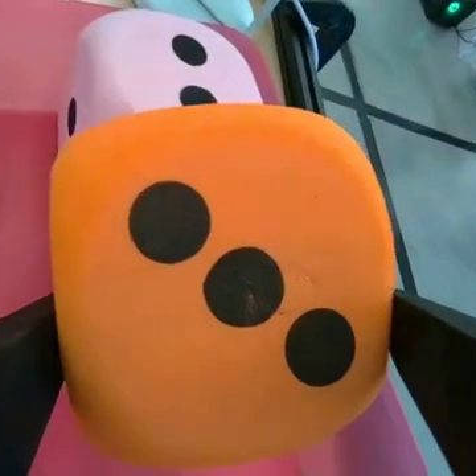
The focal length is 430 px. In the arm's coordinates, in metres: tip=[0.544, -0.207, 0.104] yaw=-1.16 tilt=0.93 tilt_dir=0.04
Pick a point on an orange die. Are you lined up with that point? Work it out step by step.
Orange die: pixel (222, 278)
Where the gripper would land if it went straight down: (235, 309)
Error right in the image ≈ -0.015 m
Error up in the image ≈ -0.002 m
Image right, in the arm's axes = (cos(yaw), sin(yaw)) = (cos(-1.16), sin(-1.16)) = (0.399, -0.917)
Image up, in the arm's axes = (-sin(yaw), cos(yaw)) = (0.917, 0.399)
Move = error right × image right + error up × image up = -0.015 × (0.399, -0.917) + (-0.002) × (0.917, 0.399) = (-0.008, 0.013) m
New position = tip + move = (0.544, -0.207) + (-0.008, 0.013) = (0.536, -0.194) m
Length of the move = √((-0.008)² + 0.013²) = 0.015 m
Lined up (within 0.02 m)? 0.015 < 0.02, so yes
